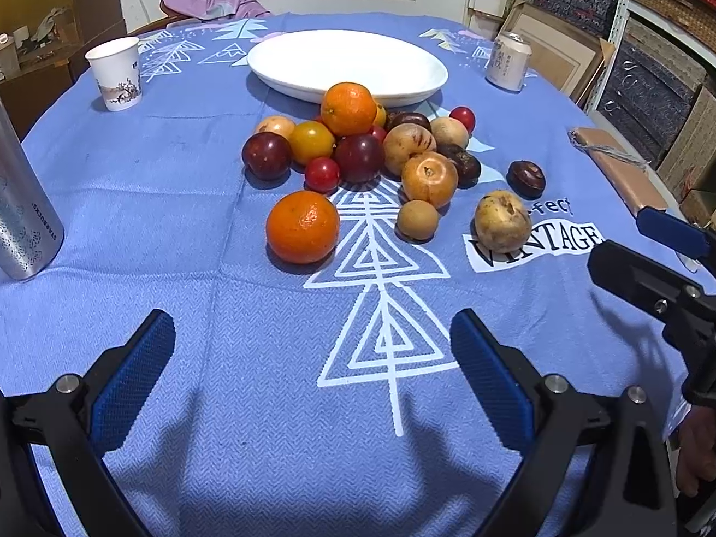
> width of the loose orange?
1) 1.7 inches 2) 1.0 inches 3) 3.1 inches
1
> How far does the camera sit from the paper cup?
1) 2.1 inches 2) 3.9 inches 3) 7.2 inches 4) 13.4 inches
4
> Could you figure out which of the empty white plate and the loose orange is farther away?
1) the loose orange 2) the empty white plate
2
